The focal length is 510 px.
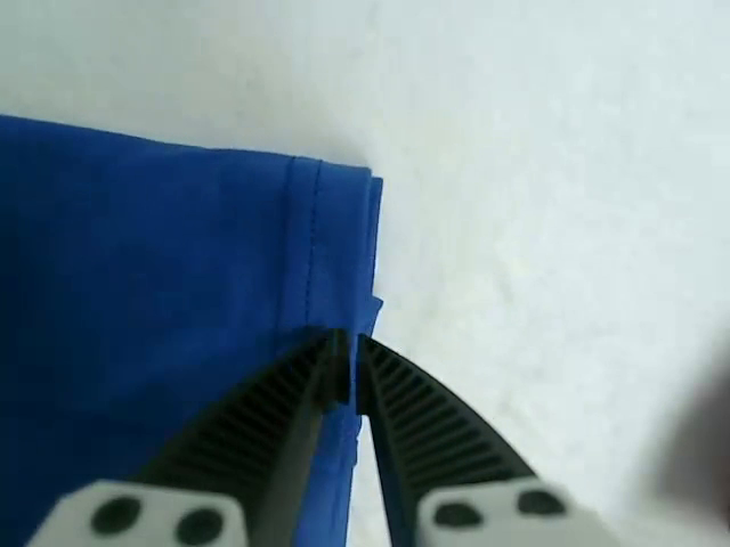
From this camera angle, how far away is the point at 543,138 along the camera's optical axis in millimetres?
136

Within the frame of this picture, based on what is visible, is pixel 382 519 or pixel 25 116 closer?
pixel 25 116

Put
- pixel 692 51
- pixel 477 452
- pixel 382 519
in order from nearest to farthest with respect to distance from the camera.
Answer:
pixel 477 452 → pixel 692 51 → pixel 382 519

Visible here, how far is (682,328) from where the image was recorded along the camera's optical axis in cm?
15.0

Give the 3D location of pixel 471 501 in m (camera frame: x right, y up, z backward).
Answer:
(0.014, -0.033, -0.074)

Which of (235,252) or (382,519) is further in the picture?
(382,519)

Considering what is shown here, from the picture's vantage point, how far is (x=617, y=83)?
132mm

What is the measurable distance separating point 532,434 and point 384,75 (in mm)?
113

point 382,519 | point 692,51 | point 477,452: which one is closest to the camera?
point 477,452

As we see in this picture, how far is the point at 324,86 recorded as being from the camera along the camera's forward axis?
133mm

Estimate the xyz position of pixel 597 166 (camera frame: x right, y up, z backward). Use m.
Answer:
(0.059, 0.029, -0.138)

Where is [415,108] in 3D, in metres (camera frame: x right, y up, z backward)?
(0.011, 0.043, -0.134)

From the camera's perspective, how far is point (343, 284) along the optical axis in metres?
0.13

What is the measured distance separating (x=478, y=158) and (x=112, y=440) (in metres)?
0.13

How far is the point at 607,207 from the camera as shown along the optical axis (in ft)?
0.46

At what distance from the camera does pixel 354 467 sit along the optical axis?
15.5 centimetres

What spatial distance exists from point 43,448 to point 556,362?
152 mm

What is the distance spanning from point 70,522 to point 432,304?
0.332 feet

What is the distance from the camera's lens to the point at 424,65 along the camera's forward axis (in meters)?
0.13

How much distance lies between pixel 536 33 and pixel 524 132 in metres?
0.02

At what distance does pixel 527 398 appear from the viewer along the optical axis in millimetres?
156

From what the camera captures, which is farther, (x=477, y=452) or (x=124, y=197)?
(x=124, y=197)

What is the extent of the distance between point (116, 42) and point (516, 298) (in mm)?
125
